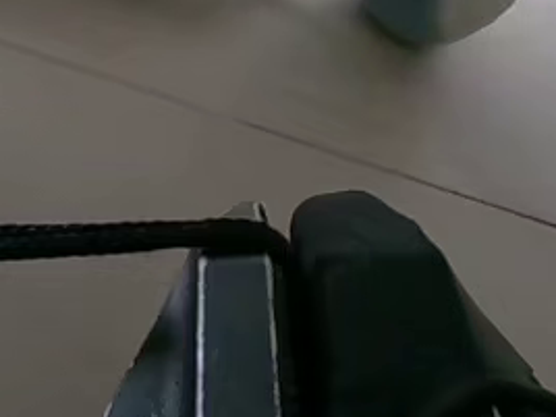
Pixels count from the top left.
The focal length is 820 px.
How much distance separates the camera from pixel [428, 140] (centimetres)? 30 cm
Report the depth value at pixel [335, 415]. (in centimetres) 6 cm
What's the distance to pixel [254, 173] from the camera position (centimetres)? 25 cm
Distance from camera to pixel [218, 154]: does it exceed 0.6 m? No
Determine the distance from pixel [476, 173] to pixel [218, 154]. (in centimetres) 10 cm
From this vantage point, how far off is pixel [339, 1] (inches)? 13 in
